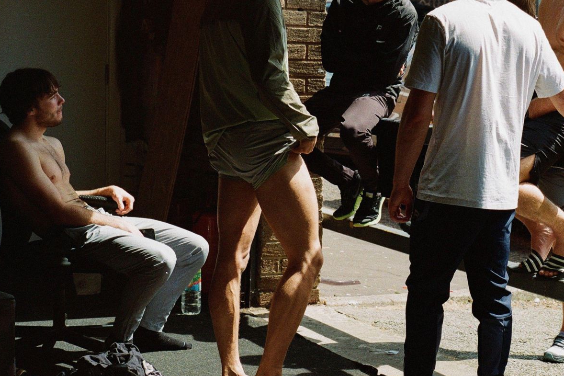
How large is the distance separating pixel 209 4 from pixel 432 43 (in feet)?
3.68

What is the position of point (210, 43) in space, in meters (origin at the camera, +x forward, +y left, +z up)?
(4.86, 0.33, 0.67)

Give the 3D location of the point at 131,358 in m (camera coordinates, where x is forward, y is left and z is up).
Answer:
(5.15, 0.72, -0.82)

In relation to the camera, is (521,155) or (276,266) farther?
(276,266)

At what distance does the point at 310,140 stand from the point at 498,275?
3.38ft

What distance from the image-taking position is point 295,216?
16.0ft

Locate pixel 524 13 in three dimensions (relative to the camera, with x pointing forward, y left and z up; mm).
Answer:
(4433, -1037, 746)

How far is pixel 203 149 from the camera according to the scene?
282 inches

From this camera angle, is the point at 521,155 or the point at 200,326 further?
the point at 200,326

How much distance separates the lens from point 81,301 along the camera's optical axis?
7351 mm

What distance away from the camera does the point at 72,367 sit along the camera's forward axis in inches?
223

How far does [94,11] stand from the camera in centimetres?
818

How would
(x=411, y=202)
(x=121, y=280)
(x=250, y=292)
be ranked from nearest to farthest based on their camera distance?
1. (x=411, y=202)
2. (x=121, y=280)
3. (x=250, y=292)

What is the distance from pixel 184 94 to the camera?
6997mm

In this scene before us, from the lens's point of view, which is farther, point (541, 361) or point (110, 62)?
point (110, 62)

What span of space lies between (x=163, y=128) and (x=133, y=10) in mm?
1389

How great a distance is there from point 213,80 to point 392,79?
1.60 m

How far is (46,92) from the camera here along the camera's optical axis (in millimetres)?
5563

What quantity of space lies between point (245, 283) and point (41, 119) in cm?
205

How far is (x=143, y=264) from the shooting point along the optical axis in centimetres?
552

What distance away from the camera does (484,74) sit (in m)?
4.37

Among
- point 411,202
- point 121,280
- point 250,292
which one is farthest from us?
point 250,292

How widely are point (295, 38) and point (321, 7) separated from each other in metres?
0.27
